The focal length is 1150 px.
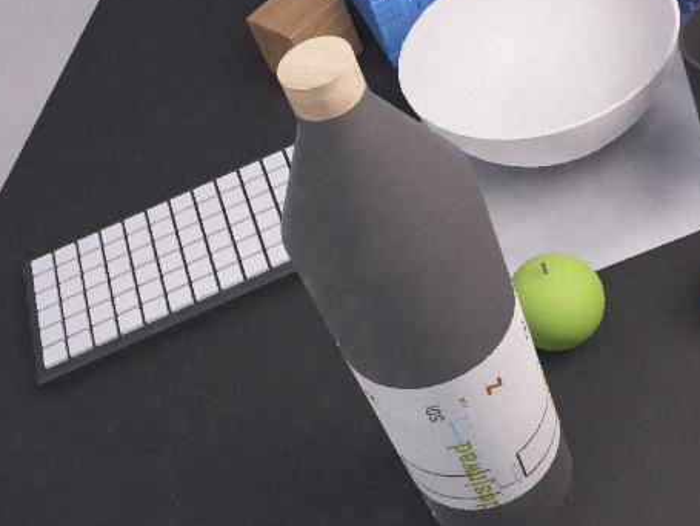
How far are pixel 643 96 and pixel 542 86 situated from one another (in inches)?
5.36

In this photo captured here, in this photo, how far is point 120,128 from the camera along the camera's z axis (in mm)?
1000

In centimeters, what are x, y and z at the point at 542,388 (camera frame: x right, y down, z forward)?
(9.8, 6.4, 58.1)

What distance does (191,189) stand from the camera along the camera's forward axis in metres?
0.894

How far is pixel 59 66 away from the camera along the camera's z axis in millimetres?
2253

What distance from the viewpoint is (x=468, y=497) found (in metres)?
0.595

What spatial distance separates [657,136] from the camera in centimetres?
79.4

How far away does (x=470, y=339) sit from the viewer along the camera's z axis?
50.7 centimetres

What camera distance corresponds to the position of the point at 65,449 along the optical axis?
78.2cm

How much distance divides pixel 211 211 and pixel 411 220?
42.4 centimetres

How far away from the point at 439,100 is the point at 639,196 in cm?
16.7

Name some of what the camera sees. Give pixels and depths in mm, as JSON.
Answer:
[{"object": "keyboard", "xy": [159, 271], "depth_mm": 845}, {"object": "bowl", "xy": [542, 56], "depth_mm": 872}]

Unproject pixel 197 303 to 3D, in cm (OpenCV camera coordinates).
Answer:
(-10.5, 2.9, 81.1)

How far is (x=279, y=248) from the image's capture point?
81.7 centimetres
